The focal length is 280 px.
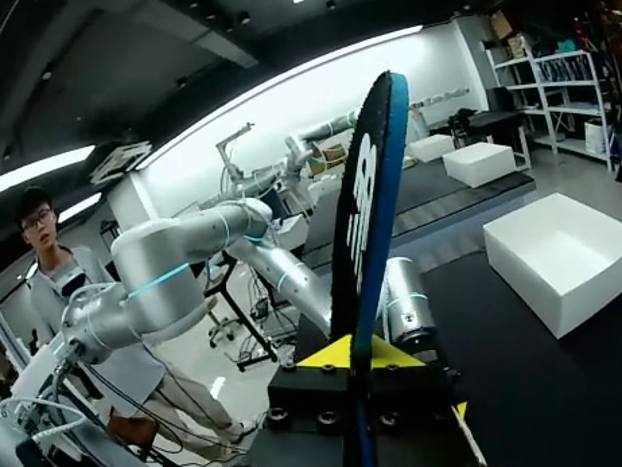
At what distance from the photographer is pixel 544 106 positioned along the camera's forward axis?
2.619 m

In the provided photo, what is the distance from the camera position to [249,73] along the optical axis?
424.7 cm

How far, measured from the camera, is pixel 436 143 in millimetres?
2141

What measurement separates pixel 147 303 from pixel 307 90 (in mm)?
4618

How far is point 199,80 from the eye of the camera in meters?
4.341

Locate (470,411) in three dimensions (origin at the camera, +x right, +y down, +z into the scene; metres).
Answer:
(0.291, 0.351, 0.404)

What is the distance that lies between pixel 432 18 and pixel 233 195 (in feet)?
14.729

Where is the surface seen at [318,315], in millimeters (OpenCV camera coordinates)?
(14, 194, 652)

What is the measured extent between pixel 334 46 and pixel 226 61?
1.895 m

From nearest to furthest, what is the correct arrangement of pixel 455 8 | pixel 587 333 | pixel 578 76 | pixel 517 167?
pixel 587 333
pixel 578 76
pixel 517 167
pixel 455 8

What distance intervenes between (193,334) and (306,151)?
9.009 ft

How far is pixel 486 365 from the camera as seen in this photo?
0.473m

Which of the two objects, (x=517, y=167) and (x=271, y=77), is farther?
(x=271, y=77)

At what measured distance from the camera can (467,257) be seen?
833 mm

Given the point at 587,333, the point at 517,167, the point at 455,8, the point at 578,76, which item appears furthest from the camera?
the point at 455,8

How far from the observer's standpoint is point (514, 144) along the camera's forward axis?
3.161m

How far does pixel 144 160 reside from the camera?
4.846 m

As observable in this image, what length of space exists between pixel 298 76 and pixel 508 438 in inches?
195.50

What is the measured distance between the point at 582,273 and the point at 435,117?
167.78 inches

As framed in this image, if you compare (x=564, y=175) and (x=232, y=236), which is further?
(x=564, y=175)

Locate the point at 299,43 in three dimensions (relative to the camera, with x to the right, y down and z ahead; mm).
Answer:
(-331, -3147, 3970)

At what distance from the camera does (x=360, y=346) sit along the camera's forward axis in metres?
0.091
